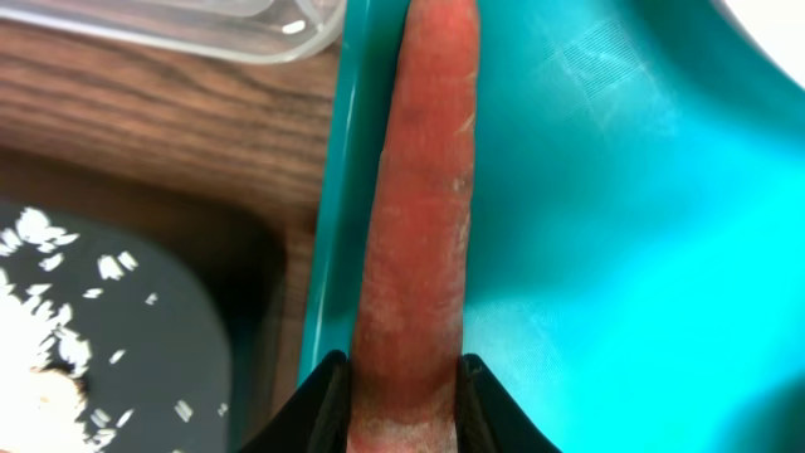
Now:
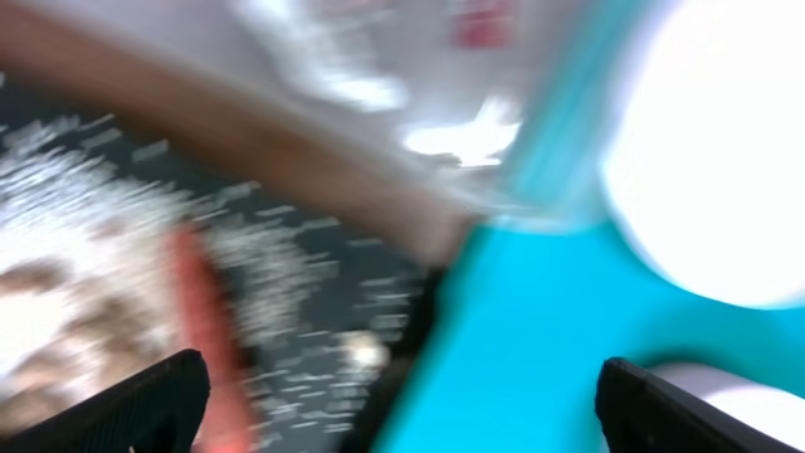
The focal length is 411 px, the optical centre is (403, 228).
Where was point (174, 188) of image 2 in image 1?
out of view
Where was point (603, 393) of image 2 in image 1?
on the gripper
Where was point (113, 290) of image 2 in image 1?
out of view
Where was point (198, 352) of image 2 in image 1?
on the gripper
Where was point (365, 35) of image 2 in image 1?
out of view
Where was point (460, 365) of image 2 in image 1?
hidden
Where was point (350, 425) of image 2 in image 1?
out of view
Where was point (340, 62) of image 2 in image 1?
out of view
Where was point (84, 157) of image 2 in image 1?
out of view
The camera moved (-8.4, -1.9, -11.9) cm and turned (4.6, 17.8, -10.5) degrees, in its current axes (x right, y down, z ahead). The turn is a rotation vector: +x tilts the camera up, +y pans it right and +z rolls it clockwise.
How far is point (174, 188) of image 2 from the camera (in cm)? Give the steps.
Match in image 1: out of view, so can't triangulate
Estimated depth ≈ 19.5 cm
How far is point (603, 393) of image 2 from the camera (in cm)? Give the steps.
Match in image 1: it moves with the camera, so can't triangulate
Estimated depth ≈ 9.4 cm
